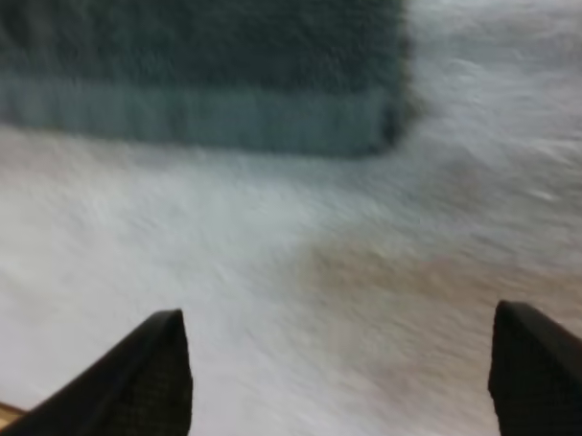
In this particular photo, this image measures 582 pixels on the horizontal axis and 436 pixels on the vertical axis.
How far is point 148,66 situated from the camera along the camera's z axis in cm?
19.0

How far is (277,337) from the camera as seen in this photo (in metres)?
0.184

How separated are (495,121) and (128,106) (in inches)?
4.60

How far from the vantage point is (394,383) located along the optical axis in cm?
16.8

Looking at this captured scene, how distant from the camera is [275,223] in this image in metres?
0.179

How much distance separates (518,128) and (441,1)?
0.037 metres

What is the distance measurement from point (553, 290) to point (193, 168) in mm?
112

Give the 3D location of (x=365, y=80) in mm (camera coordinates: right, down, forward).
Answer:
(20, -38, 159)

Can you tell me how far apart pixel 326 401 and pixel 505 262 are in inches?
2.76

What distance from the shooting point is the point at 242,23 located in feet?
0.566

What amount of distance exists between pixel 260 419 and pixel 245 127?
0.314ft

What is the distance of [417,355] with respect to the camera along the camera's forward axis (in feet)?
0.539

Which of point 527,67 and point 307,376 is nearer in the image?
point 527,67

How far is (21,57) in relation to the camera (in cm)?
21.1

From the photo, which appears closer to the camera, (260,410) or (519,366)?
(519,366)

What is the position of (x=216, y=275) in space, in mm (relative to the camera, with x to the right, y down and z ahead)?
(-25, 19, 194)

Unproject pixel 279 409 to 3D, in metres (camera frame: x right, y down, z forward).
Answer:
(-0.004, 0.062, 0.189)

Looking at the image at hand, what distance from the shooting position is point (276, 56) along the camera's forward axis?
0.170 m

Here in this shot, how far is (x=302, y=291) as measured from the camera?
18.0 cm

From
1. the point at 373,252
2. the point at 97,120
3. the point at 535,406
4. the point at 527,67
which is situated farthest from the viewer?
the point at 97,120

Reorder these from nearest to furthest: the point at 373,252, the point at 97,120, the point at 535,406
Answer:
the point at 535,406, the point at 373,252, the point at 97,120

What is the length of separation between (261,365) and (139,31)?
0.373 feet
